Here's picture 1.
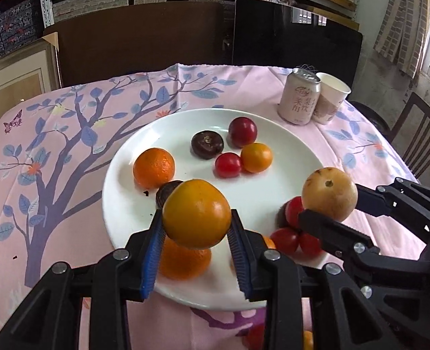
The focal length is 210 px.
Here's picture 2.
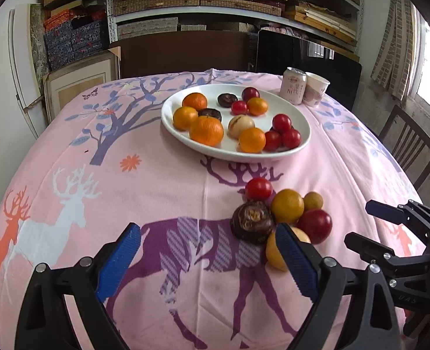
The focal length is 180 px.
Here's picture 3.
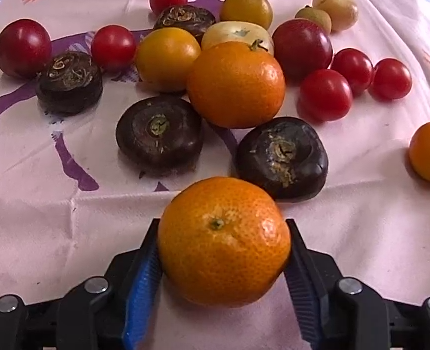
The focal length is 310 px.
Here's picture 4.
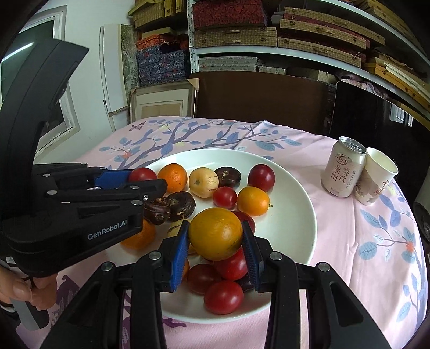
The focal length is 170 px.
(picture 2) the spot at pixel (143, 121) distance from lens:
30.2 cm
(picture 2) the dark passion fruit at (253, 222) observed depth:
16.1 cm
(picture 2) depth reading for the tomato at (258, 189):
18.6 cm
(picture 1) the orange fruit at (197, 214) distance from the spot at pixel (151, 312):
12.1 cm
